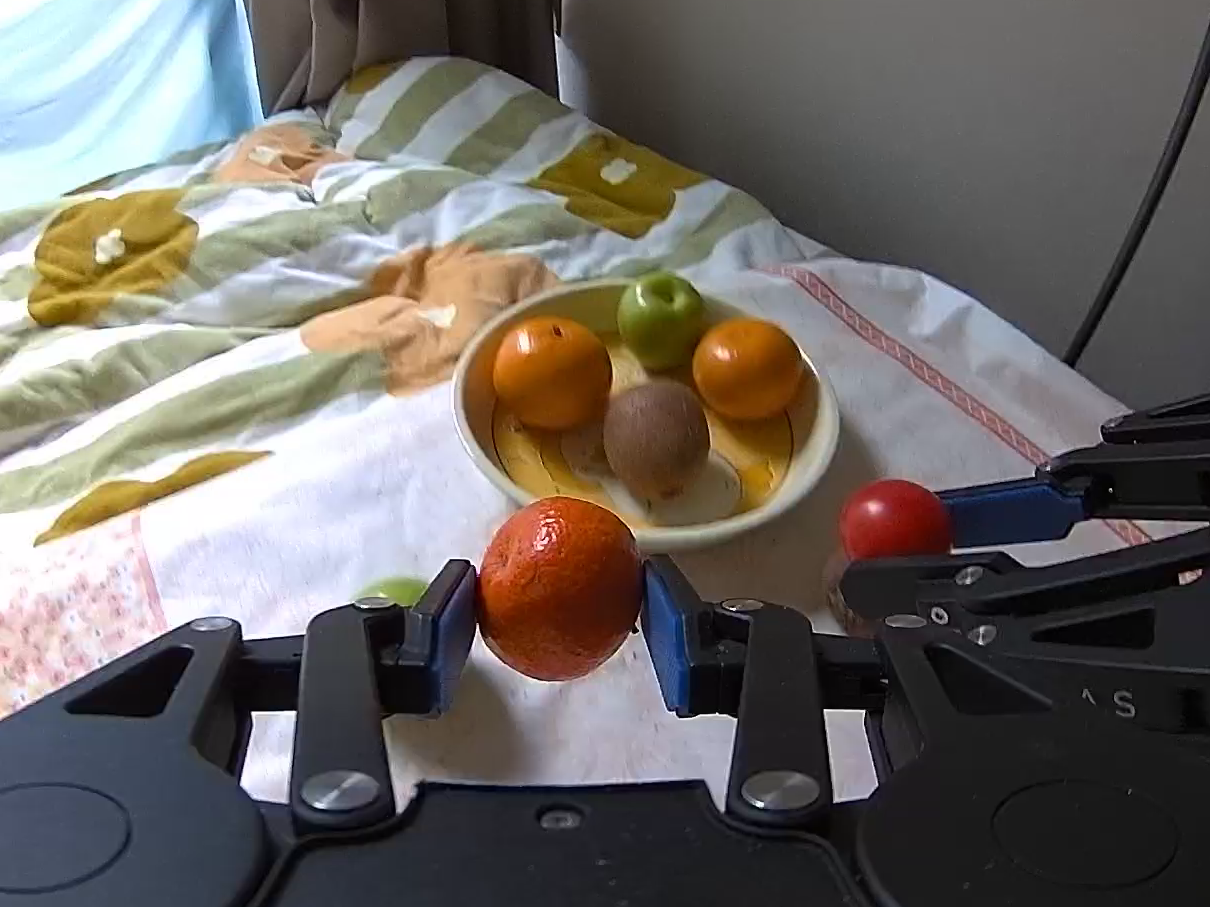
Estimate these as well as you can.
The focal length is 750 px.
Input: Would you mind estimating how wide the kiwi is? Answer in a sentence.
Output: A grasp on the kiwi requires a jaw opening of about 2.0 inches.
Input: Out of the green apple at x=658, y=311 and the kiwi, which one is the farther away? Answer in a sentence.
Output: Depth comparison of the green apple at x=658, y=311 and the kiwi: the farther is the green apple.
